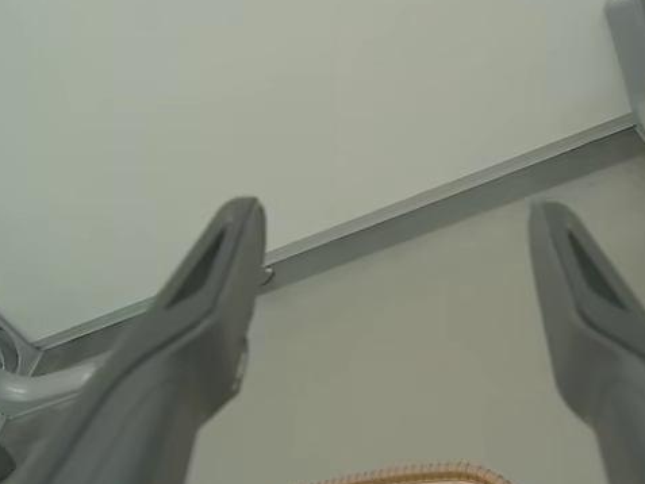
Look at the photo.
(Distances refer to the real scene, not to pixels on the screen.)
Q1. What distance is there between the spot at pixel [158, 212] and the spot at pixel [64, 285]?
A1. Roughly 199 mm in a straight line.

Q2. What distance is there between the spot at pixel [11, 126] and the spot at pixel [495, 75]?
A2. Roughly 579 mm in a straight line.

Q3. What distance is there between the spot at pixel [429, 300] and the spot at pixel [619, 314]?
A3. Roughly 736 mm in a straight line.

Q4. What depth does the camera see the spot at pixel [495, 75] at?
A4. Somewhere near 736 mm.

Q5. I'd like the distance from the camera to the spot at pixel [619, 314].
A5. Close to 84 mm.

